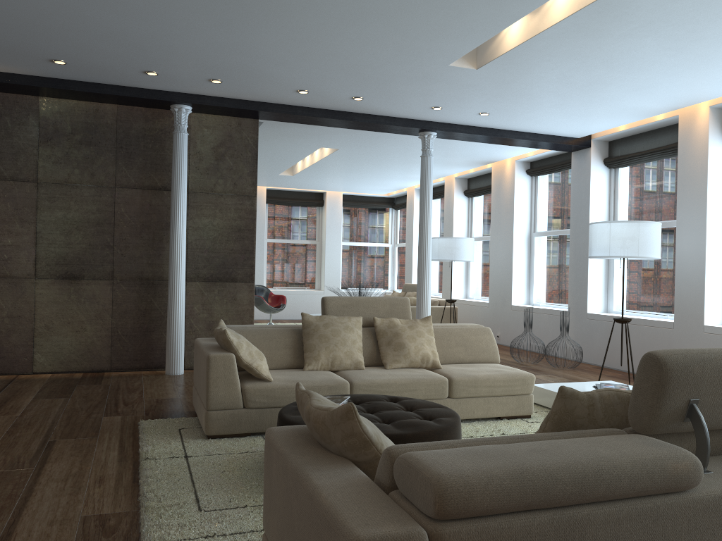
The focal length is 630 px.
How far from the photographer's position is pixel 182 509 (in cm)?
293

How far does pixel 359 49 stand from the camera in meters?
5.18

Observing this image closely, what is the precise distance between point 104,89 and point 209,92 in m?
1.03

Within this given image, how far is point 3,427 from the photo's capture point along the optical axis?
4.38m

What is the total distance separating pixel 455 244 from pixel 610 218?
2.32 m

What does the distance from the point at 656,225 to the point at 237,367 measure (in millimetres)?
4339

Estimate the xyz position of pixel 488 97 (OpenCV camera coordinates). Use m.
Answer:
(1.32, -1.80, 6.49)

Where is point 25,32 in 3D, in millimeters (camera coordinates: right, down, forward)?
(-2671, -1896, 4981)

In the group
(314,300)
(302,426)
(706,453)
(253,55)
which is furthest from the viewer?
(314,300)

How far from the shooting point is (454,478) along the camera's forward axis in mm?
1444

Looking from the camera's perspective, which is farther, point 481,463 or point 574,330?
point 574,330

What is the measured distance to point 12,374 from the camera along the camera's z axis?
21.2ft

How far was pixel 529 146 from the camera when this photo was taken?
27.7ft

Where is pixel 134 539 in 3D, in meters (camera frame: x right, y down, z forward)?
(-0.96, 1.14, 2.64)

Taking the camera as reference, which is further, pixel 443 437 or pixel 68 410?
pixel 68 410

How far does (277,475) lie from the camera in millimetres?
2029

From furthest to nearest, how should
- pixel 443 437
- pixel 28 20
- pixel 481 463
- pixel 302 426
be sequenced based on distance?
1. pixel 28 20
2. pixel 443 437
3. pixel 302 426
4. pixel 481 463

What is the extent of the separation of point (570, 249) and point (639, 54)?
3914 millimetres

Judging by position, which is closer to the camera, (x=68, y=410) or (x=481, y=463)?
(x=481, y=463)

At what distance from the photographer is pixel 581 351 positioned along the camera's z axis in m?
8.45

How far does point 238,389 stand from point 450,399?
1605mm

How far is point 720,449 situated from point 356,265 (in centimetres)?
1326

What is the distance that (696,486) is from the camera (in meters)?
1.68
